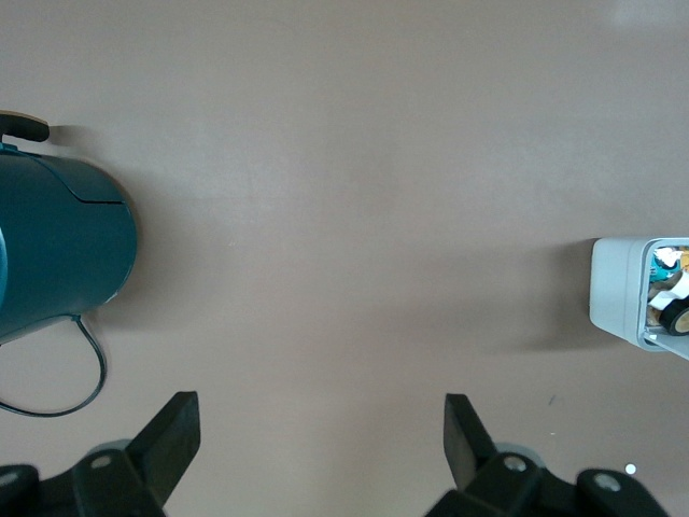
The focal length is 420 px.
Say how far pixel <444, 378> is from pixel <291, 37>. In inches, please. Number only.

22.3

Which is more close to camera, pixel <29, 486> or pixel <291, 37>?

pixel <29, 486>

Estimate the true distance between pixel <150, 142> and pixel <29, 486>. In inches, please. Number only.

23.8

